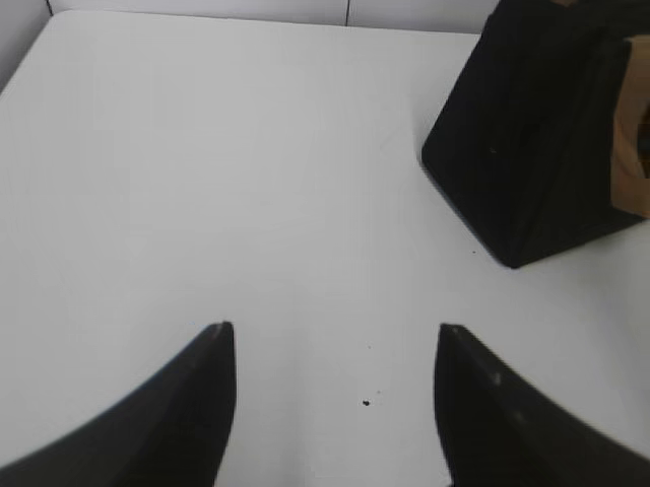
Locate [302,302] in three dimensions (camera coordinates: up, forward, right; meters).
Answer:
(-0.059, 0.386, -0.018)

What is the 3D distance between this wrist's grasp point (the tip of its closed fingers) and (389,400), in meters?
0.241

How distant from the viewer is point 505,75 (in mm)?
392

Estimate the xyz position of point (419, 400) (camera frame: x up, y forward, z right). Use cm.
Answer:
(-11.9, 34.3, 6.5)

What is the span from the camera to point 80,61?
57.1cm

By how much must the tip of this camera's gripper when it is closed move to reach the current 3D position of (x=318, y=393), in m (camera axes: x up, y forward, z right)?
(-0.082, 0.220, -0.007)

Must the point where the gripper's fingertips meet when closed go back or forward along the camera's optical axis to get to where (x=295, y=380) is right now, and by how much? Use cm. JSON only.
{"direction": "forward", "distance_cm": 22.4}

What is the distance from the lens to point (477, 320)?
15.30 inches

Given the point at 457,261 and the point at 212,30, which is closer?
the point at 457,261

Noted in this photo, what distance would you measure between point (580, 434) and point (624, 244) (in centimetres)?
44.5

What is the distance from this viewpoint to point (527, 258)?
421mm

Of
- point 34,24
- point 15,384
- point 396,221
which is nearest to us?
point 15,384

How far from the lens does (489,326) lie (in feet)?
1.266

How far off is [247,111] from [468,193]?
248 millimetres

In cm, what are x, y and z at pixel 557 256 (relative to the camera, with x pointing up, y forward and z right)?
(-2.6, 43.9, 20.2)

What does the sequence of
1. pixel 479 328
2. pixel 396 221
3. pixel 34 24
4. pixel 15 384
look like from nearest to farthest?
pixel 15 384 < pixel 479 328 < pixel 396 221 < pixel 34 24

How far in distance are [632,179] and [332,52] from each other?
37.9 cm

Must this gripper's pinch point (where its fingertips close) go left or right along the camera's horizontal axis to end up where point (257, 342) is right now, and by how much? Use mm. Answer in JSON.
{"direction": "left", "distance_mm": 51}

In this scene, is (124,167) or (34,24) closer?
(124,167)

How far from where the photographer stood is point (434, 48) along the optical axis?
655 millimetres

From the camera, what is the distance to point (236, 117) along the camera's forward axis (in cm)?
52.9

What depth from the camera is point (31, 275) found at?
38.3cm

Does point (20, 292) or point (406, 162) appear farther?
point (406, 162)

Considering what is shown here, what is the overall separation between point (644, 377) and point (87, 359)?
39.6cm

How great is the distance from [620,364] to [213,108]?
439 mm

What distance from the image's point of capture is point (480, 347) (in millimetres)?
105

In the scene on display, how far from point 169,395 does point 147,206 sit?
1.242 ft
